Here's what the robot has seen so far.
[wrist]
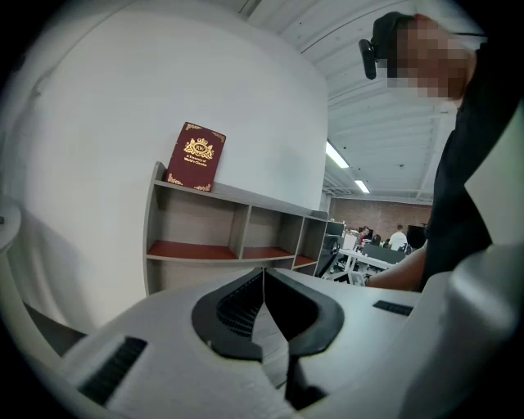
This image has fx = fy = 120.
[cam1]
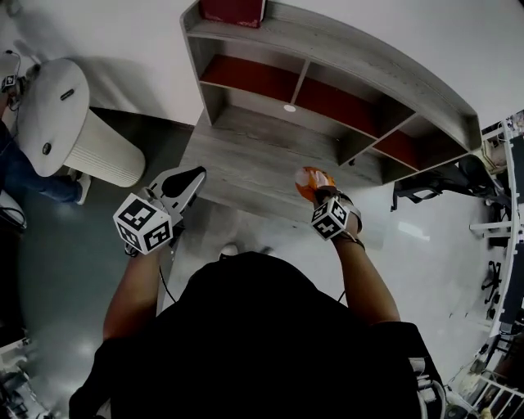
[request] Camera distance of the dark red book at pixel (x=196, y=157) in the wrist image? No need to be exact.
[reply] Approx. 37 centimeters
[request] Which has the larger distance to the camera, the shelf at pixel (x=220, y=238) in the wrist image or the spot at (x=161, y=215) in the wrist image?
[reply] The shelf at pixel (x=220, y=238) in the wrist image
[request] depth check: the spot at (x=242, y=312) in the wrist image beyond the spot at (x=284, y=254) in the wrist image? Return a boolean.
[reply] False
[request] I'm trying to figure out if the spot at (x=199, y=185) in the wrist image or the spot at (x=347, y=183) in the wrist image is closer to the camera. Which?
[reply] The spot at (x=199, y=185) in the wrist image
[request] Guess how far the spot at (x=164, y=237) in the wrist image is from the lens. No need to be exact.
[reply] Approx. 39 centimeters
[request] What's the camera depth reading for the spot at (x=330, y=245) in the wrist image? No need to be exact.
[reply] Approx. 107 centimeters
